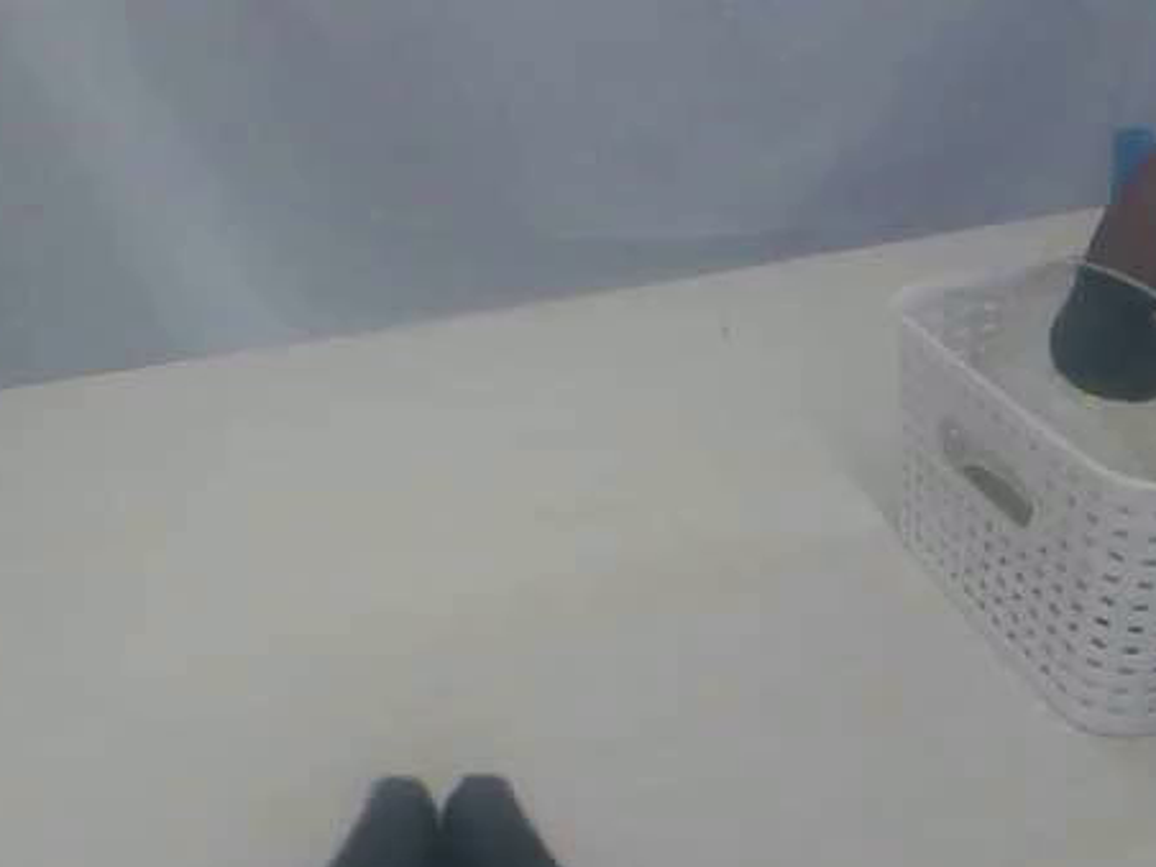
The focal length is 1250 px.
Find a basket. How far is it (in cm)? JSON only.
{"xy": [1095, 553], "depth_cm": 35.2}
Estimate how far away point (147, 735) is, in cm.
41.1
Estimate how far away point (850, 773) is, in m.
0.36
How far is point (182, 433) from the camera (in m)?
0.58
